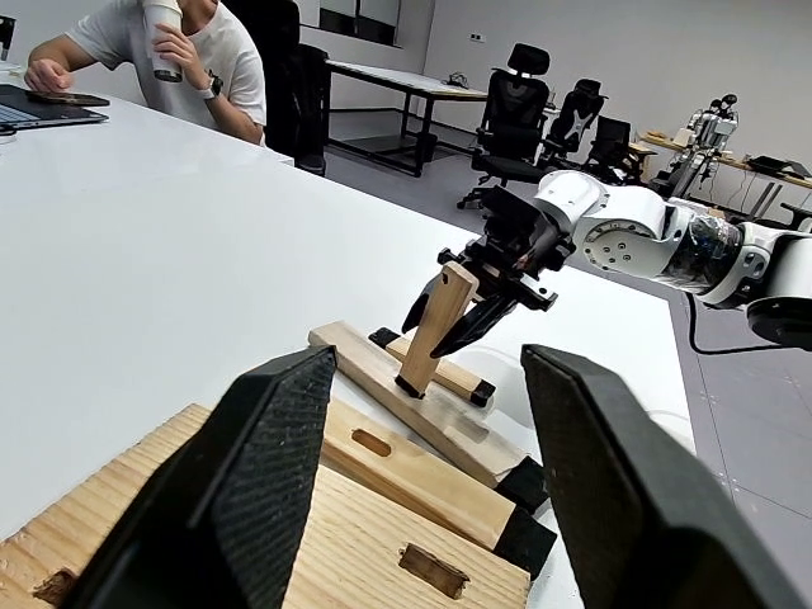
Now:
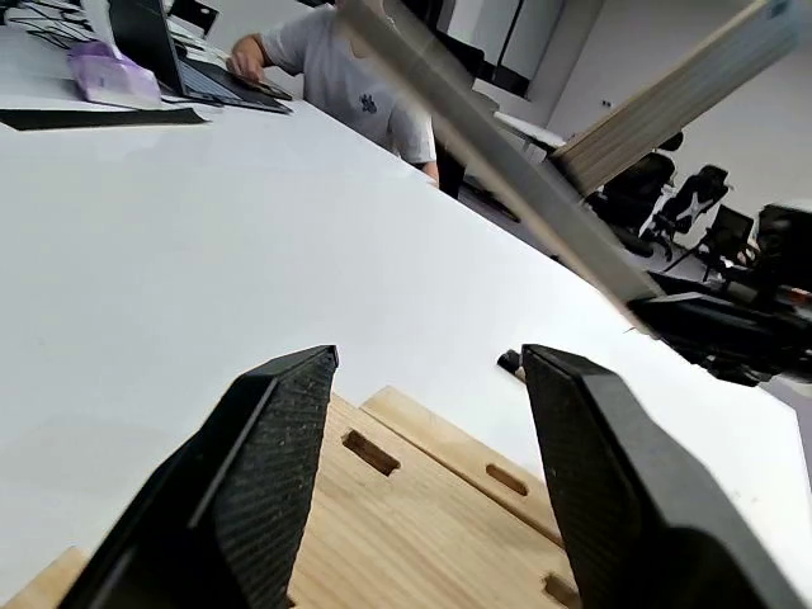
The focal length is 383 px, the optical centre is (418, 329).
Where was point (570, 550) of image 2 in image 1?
on the gripper
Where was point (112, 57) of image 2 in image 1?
out of view
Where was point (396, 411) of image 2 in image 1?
hidden
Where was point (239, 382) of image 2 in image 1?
on the gripper
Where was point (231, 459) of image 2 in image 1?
on the gripper
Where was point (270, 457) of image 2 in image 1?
on the gripper
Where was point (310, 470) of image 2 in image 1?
on the gripper
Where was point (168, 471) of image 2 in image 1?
on the gripper
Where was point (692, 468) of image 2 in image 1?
on the gripper
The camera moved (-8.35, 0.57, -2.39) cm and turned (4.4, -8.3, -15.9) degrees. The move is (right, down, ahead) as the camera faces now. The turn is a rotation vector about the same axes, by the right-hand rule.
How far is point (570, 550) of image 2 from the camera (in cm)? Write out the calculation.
In image 1: it moves with the camera, so can't triangulate
Estimated depth ≈ 7.1 cm
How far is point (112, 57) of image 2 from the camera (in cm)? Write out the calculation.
In image 1: out of view, so can't triangulate
Estimated depth ≈ 55.6 cm
